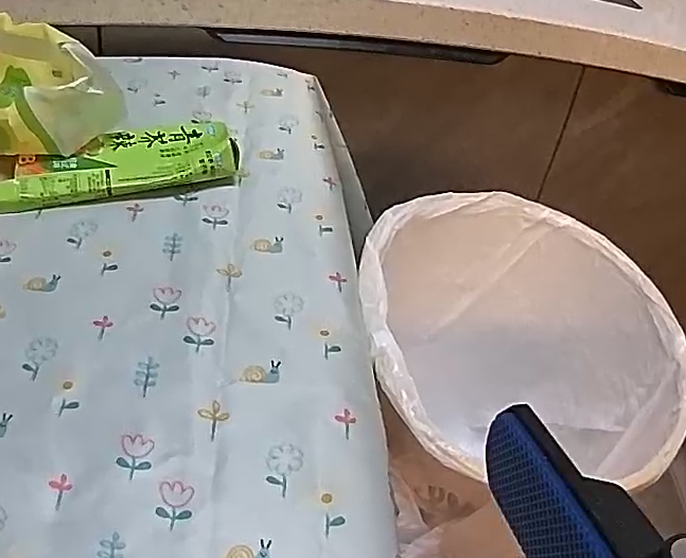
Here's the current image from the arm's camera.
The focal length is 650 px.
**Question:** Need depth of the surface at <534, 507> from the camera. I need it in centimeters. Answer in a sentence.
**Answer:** In this image, the depth of the surface at <534, 507> is roughly 10.0 centimeters.

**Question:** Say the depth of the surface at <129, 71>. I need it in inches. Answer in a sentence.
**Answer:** The distance between the lens and the surface at <129, 71> is 21.3 inches.

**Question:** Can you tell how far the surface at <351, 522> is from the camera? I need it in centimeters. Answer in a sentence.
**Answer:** The surface at <351, 522> has a depth from the camera of 27.7 centimeters.

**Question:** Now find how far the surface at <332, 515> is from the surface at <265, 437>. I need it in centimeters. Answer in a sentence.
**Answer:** The direct distance between the surface at <265, 437> and the surface at <332, 515> works out to 5.0 centimeters.

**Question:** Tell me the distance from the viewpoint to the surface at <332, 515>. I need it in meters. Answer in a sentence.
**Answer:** The surface at <332, 515> is at a depth of 0.279 meters.

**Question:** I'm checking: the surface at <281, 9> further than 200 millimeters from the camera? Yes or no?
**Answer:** Yes.

